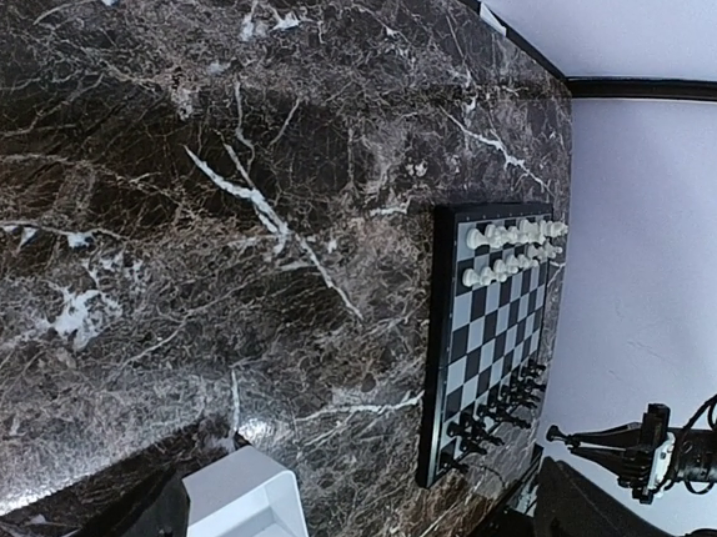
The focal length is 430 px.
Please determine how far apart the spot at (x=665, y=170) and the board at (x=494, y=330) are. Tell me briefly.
Roughly 18.6 inches in a straight line.
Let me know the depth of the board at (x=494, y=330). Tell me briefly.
That's 17.4 inches.
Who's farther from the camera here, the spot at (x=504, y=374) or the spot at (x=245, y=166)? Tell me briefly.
The spot at (x=504, y=374) is further.
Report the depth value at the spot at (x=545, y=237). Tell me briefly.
Roughly 20.8 inches from the viewpoint.
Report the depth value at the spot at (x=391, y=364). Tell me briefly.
Roughly 13.5 inches from the viewpoint.
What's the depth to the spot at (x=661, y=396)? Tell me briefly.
It's roughly 24.9 inches from the lens.
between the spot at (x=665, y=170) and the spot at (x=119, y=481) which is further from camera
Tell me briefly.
Farther: the spot at (x=665, y=170)
